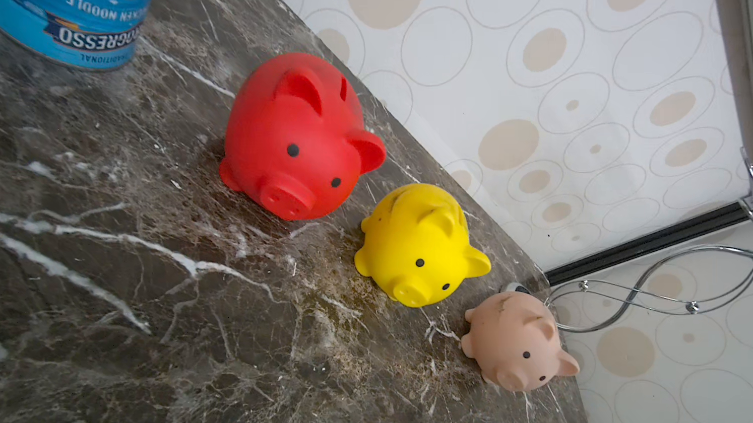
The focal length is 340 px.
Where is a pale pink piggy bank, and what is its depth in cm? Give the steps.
Position in the image: (512, 341)
Endpoints: (478, 365), (555, 323)
Apparent size = √((555 - 478)² + (365 - 323)²) = 88 px
Real size ≈ 9.8 cm
Depth = focal length × real size / apparent size = 340 × 9.8 / 88 = 37.9 cm
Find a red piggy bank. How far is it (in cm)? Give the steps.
Position in the image: (300, 150)
Endpoints: (244, 191), (350, 85)
Apparent size = √((350 - 244)² + (191 - 85)²) = 150 px
Real size ≈ 10.3 cm
Depth = focal length × real size / apparent size = 340 × 10.3 / 150 = 23.3 cm
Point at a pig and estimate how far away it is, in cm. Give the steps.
Position in the image: (418, 257)
Endpoints: (384, 197), (444, 298)
Apparent size = √((444 - 384)² + (298 - 197)²) = 117 px
Real size ≈ 10.5 cm
Depth = focal length × real size / apparent size = 340 × 10.5 / 117 = 30.5 cm
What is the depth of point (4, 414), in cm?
14.4
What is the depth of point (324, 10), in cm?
47.0
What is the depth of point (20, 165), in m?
0.18
